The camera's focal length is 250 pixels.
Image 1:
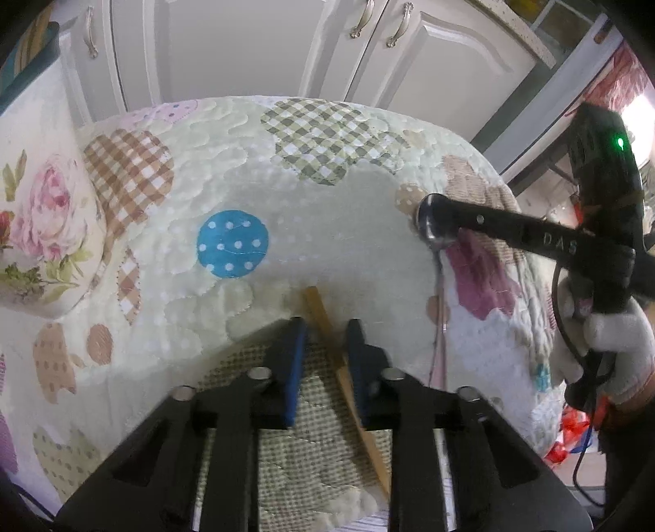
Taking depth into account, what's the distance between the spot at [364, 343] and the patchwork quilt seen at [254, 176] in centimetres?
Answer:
12.2cm
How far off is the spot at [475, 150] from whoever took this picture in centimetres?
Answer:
26.2cm
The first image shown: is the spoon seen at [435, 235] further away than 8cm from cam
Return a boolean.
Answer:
true
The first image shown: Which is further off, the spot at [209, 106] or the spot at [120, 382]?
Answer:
the spot at [209, 106]
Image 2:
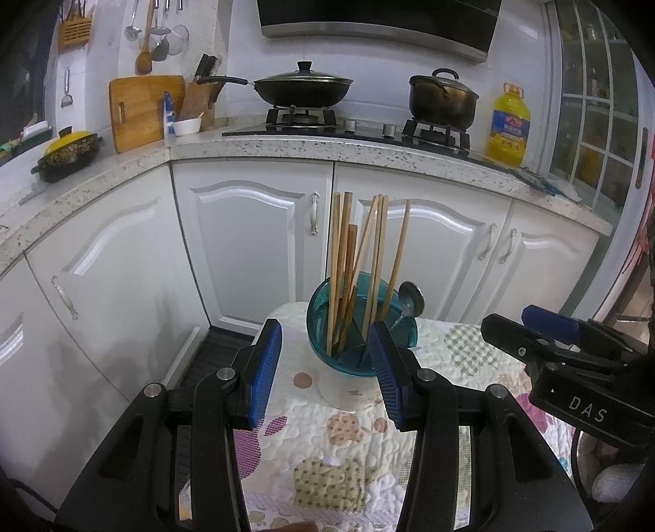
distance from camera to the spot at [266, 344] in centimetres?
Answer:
10.1cm
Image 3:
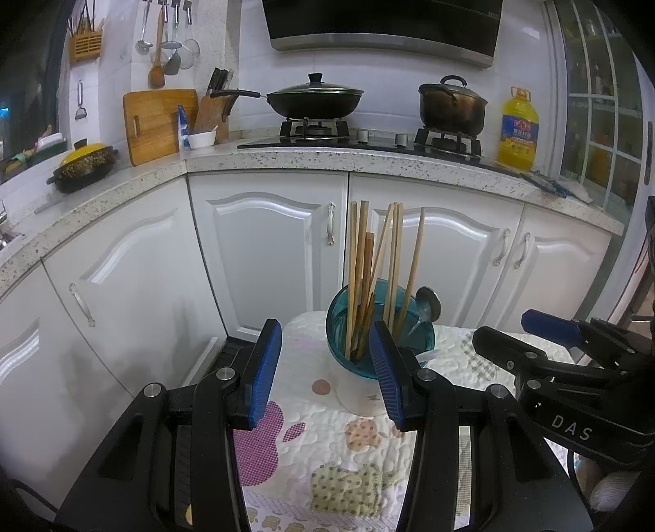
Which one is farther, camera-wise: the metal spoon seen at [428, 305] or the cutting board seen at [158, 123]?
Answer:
the cutting board
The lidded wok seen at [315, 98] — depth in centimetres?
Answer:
62.6cm
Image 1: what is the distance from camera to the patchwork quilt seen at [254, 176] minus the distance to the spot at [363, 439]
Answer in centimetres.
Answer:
4.8cm
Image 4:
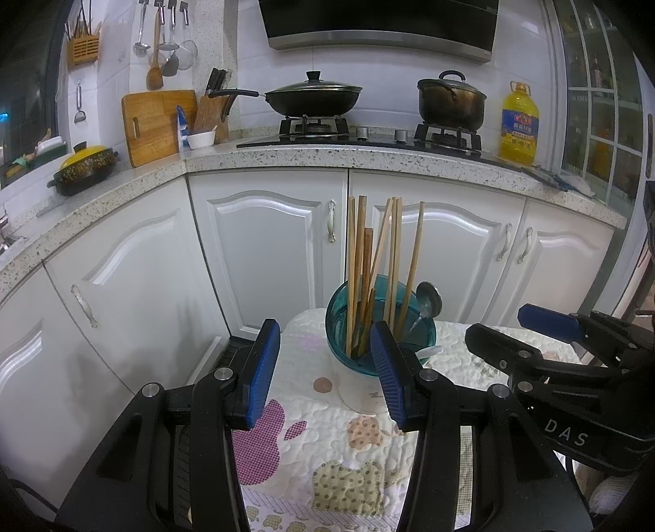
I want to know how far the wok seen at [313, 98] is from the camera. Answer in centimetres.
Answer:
62.8cm
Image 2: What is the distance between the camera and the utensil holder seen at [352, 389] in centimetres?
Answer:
23.7cm
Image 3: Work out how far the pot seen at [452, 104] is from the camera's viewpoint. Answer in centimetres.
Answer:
54.0cm
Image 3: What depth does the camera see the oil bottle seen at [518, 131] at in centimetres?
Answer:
64.9cm
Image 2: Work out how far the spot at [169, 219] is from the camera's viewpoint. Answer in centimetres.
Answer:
61.7cm
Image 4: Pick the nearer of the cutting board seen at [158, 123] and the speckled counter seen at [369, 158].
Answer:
the speckled counter
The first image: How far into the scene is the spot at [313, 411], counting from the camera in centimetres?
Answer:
11.0cm
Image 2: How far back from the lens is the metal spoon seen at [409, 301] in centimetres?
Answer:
25.7cm
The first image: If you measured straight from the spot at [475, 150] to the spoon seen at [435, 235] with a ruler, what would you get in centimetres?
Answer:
20.3cm
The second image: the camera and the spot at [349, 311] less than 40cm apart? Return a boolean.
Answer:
true
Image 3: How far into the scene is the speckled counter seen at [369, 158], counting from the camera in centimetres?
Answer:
47.9cm
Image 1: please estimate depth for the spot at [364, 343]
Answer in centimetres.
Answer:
10.1cm
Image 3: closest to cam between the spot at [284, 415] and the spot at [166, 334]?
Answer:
the spot at [284, 415]
